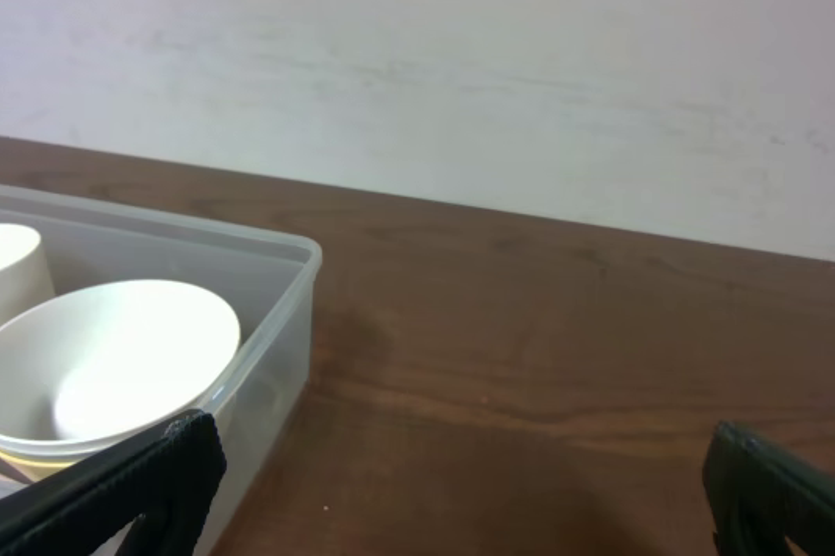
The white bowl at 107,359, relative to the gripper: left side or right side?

left

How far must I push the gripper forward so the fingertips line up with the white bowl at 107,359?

0.156 meters

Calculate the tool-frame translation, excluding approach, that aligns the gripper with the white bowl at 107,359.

0.190 meters to the left / 0.086 meters down

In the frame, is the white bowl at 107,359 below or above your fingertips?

above

